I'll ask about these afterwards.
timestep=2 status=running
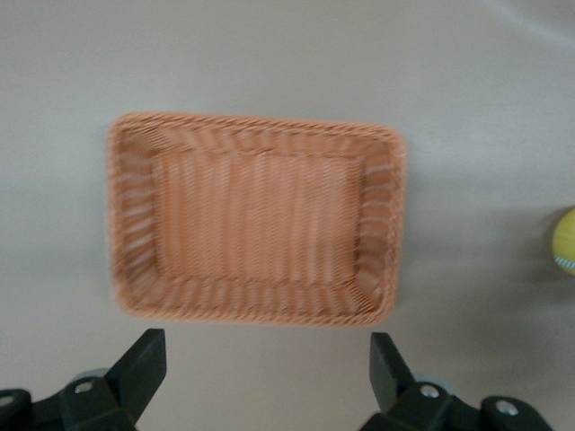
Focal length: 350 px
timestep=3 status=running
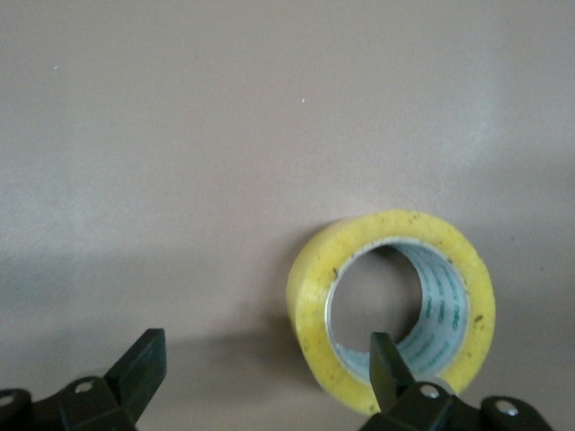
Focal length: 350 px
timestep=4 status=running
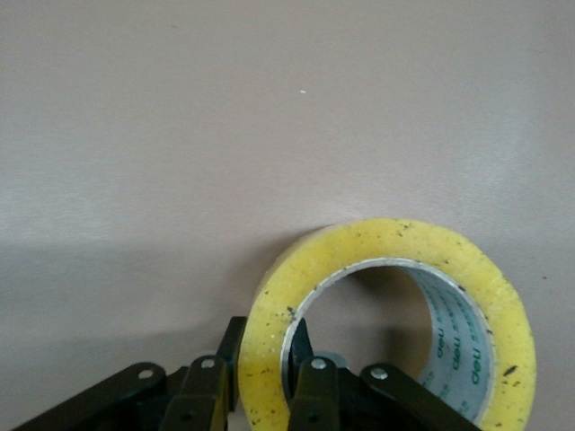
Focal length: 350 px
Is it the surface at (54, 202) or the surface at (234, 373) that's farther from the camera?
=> surface at (54, 202)
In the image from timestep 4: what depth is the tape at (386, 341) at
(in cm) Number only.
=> 18.3
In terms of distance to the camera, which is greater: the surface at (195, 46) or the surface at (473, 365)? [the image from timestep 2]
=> surface at (473, 365)
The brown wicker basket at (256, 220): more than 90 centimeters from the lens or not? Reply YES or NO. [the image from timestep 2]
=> NO.
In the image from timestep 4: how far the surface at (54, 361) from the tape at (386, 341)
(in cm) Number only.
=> 16.2
